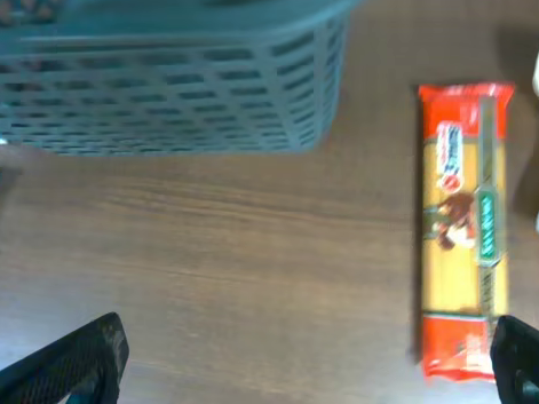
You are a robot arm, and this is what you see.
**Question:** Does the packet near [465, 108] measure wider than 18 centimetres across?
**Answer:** no

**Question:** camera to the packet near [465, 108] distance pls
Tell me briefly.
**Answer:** Maybe 40.0 centimetres.

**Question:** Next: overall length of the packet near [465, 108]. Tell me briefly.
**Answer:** Around 30.1 centimetres long.

